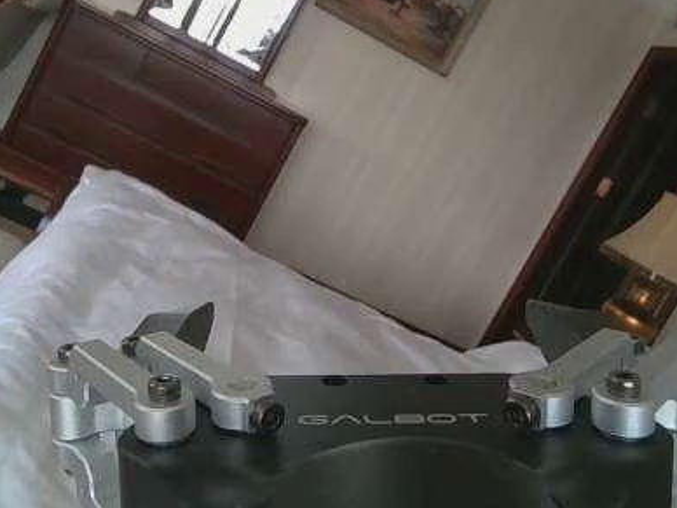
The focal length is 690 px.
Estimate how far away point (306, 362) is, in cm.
116.9
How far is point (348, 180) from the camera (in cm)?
365.1
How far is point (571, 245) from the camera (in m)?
3.75
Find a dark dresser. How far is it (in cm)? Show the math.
Location: (124, 96)
Edge pixels: (37, 64), (272, 182)
Size in pixels = √((272 − 37)² + (182 − 64)²) = 263 px
True size ≈ 111.4 cm
Depth = focal length × true size / size in pixels = 690 × 111.4 / 263 = 292.3 cm
